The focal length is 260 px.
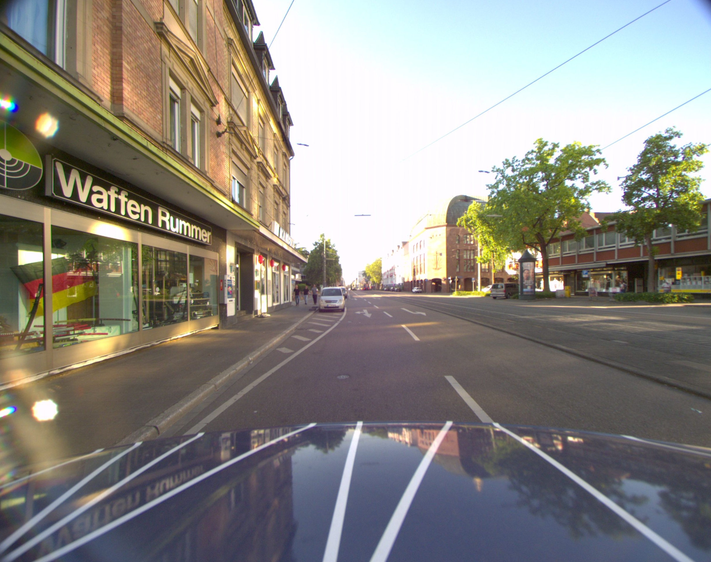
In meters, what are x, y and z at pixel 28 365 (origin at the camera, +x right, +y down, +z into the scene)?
(-4.73, 1.22, 3.89)

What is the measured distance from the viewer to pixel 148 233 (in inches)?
238

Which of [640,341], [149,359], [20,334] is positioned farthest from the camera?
[640,341]

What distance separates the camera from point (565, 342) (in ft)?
22.4

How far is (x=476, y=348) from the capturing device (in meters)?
6.57

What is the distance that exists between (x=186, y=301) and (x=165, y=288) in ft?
5.17

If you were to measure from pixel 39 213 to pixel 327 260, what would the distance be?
60480mm

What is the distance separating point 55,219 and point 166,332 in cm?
328

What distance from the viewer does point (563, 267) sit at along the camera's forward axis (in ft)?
111

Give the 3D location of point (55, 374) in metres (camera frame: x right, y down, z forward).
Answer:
(-4.64, 1.45, 4.15)

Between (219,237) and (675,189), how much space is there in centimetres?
3197

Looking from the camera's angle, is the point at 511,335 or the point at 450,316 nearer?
the point at 511,335

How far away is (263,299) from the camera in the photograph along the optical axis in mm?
13558

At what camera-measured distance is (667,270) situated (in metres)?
30.0

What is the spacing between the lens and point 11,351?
14.3ft

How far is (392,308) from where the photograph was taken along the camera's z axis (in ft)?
62.2

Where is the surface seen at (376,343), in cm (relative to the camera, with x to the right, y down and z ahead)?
(63, 182, 766)

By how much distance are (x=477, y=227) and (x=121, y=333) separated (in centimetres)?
4526

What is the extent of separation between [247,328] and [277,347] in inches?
146

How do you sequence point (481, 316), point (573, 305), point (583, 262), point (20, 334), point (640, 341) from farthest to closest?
point (583, 262), point (573, 305), point (481, 316), point (640, 341), point (20, 334)

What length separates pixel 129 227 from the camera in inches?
215

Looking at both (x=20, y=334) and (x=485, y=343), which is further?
(x=485, y=343)

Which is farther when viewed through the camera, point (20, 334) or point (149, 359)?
point (149, 359)
